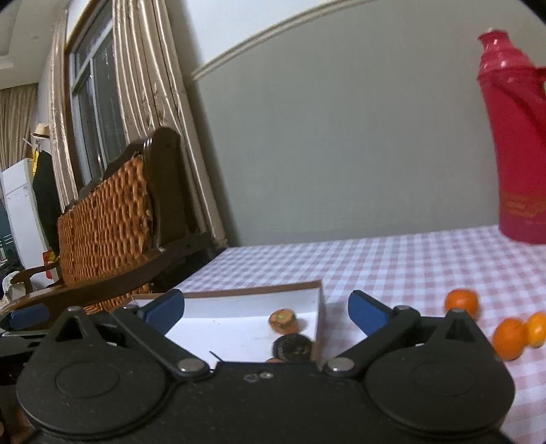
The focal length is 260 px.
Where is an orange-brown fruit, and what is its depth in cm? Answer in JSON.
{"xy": [283, 320], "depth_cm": 27.5}
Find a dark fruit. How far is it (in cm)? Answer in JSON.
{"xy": [293, 348], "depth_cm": 21.8}
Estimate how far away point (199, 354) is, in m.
0.276
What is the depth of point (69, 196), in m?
1.451
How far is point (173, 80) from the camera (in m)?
0.633
